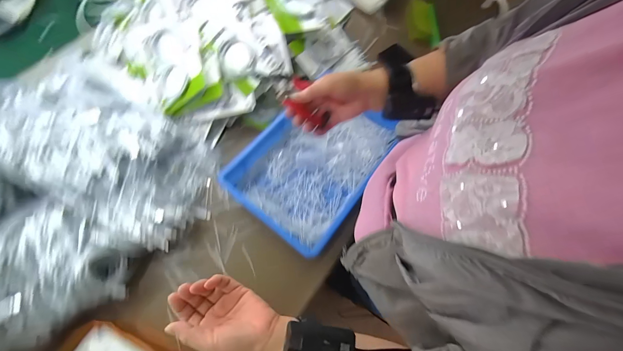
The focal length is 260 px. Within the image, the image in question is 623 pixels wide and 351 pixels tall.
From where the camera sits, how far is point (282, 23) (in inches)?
24.90

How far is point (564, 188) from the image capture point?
0.164 metres

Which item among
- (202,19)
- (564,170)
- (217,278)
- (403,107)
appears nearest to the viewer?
(564,170)

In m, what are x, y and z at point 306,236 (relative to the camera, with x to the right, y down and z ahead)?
(-0.011, 0.121, 0.523)

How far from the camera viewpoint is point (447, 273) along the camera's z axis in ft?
0.647

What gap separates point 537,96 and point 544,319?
15.1 centimetres

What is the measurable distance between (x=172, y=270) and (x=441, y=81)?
565 mm

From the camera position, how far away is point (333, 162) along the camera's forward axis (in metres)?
0.588

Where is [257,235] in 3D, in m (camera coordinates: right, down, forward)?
(-0.113, 0.125, 0.552)

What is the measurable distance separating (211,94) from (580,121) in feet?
1.784

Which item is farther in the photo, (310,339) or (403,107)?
(403,107)

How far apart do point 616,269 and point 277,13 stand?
0.691m

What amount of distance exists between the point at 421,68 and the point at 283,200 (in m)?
0.352

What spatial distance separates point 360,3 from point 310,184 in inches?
22.89

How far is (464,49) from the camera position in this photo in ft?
1.141

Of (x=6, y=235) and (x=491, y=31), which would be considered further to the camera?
(x=6, y=235)

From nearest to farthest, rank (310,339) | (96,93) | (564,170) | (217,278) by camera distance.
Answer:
(564,170), (310,339), (217,278), (96,93)

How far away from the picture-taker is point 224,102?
1.830 ft

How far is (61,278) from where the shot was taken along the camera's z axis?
42.0cm

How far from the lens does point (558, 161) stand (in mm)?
174

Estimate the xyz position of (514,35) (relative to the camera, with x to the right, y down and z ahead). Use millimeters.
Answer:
(214, -147, 278)

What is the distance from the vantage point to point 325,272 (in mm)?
524

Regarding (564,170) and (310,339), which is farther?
(310,339)
